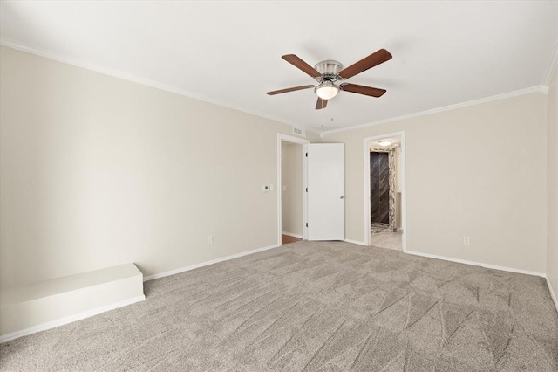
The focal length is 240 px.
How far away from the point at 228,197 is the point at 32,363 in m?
2.56

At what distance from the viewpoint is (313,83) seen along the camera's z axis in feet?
9.91

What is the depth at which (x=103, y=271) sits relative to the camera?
2.55 m

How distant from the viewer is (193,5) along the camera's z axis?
1.74 meters

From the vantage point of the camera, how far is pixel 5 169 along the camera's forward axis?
84.3 inches

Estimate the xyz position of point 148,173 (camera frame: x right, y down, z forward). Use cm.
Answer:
(-161, -16, 297)

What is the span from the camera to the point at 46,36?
2107 mm

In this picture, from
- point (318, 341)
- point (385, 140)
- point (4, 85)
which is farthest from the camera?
point (385, 140)

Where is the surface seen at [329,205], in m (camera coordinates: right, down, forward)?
(1.07, 0.42, 5.14)

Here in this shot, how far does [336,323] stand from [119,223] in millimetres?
2518

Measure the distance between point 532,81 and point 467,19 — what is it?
198cm

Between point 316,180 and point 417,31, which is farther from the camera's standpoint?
point 316,180

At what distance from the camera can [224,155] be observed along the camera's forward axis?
3.74 m

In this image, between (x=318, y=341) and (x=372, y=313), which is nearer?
(x=318, y=341)

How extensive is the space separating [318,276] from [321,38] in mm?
2635

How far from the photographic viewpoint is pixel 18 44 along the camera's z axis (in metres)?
2.20

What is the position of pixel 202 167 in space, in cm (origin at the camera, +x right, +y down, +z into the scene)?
(-110, -27, 348)

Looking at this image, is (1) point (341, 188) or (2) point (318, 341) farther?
(1) point (341, 188)

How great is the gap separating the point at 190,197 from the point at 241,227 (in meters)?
1.01

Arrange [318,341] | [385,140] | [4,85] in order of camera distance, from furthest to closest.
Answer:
1. [385,140]
2. [4,85]
3. [318,341]

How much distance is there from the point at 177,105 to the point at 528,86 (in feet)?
14.9

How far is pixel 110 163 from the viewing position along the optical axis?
8.84ft

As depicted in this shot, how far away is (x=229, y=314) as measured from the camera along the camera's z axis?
218 centimetres
